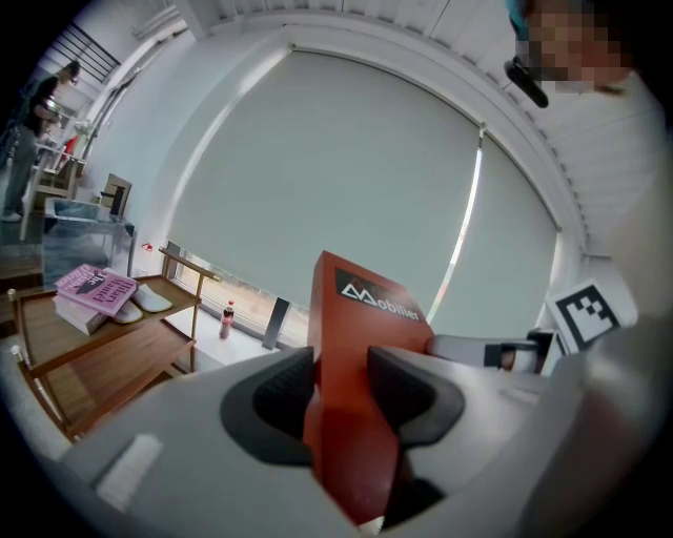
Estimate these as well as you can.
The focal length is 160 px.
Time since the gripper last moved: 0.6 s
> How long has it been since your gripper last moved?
It has been 0.6 seconds since my gripper last moved.
> Which object has the greater depth, the spot at pixel 465,242 or the spot at pixel 268,179? Tell me briefly.
The more distant is the spot at pixel 465,242.
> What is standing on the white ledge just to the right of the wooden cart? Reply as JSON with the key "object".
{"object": "bottle with a red cap and label"}
> How far apart are the spot at pixel 329,208 and the pale blind near 346,189 in real space, point to point? I need it in m. Tell me briefly.
They're about 0.134 meters apart.
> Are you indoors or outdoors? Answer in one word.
Indoors
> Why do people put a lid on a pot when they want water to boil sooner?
The lid traps heat and steam, so the water warms up faster.
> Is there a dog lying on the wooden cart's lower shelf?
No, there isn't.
